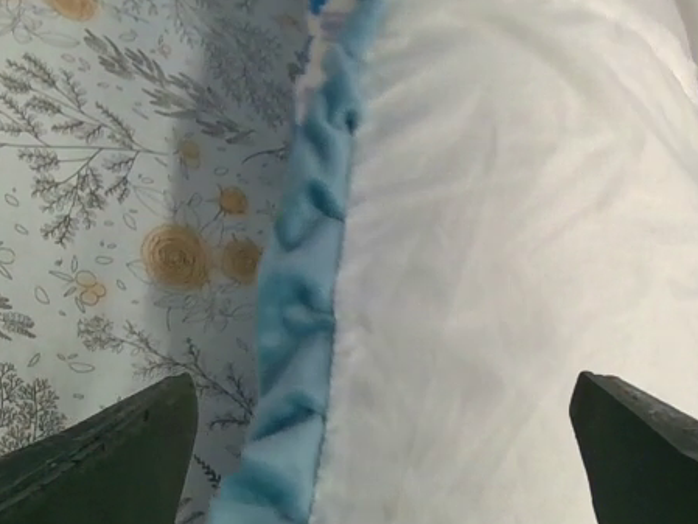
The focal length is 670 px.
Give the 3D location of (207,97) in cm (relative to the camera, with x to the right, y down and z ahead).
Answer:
(-8.7, -10.2, 43.0)

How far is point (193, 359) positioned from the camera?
360 mm

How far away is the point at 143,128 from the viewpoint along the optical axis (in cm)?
39.4

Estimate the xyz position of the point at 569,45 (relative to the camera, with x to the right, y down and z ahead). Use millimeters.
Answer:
(114, -111, 344)

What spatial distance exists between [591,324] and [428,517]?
0.111 metres

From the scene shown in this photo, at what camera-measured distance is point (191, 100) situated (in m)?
0.423

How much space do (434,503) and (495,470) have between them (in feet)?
0.088

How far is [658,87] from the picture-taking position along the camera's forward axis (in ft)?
1.194

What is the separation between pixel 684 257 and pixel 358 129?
181 millimetres

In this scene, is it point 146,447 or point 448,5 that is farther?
point 448,5

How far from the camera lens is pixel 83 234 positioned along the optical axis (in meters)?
0.350

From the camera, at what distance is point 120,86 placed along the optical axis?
0.396 metres

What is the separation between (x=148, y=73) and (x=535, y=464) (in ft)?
1.021

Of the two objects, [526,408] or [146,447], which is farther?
[526,408]

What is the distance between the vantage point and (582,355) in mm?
279

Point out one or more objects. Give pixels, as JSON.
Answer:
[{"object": "blue edging", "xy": [297, 313]}]

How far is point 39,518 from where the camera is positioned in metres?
0.085

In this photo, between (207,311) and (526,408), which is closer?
(526,408)
